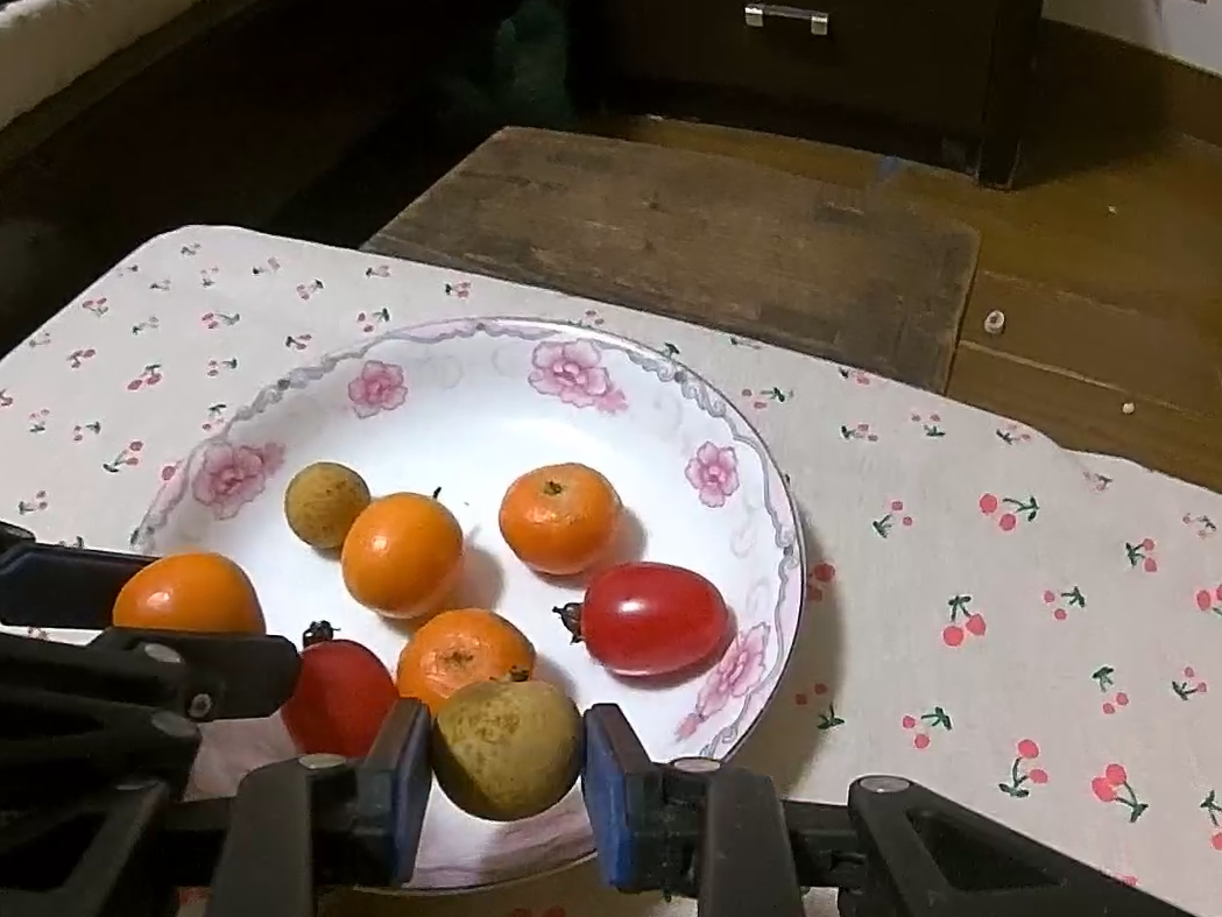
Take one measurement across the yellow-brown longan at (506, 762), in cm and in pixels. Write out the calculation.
Physical span ≈ 2.4 cm
Edge pixels: (506, 678), (506, 822)
Apparent span = 822 − 678 = 144 px
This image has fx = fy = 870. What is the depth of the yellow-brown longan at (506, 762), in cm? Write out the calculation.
Distance = focal length × physical span / apparent span = 870 × 2.4 / 144 = 14.5 cm
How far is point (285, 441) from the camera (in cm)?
28.2
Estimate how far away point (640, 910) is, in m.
0.19
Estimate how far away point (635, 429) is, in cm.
26.9
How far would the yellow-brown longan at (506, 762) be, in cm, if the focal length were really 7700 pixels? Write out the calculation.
Distance = focal length × physical span / apparent span = 7700 × 2.4 / 144 = 128.3 cm
